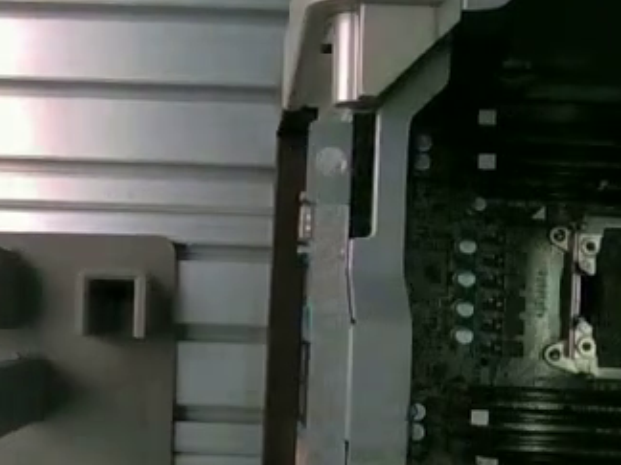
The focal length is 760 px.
What's the as-the-crow-flies distance from the spot at (183, 224) to the spot at (117, 117)?
(A) 3 cm (B) 6 cm

B

What's the as-the-crow-flies distance from the spot at (365, 433) to the spot at (370, 307)?
(A) 2 cm (B) 7 cm (C) 3 cm

C

What's the as-the-crow-flies distance from the spot at (219, 376) to the spot at (87, 326)?
(A) 8 cm (B) 21 cm (C) 13 cm (D) 36 cm

A

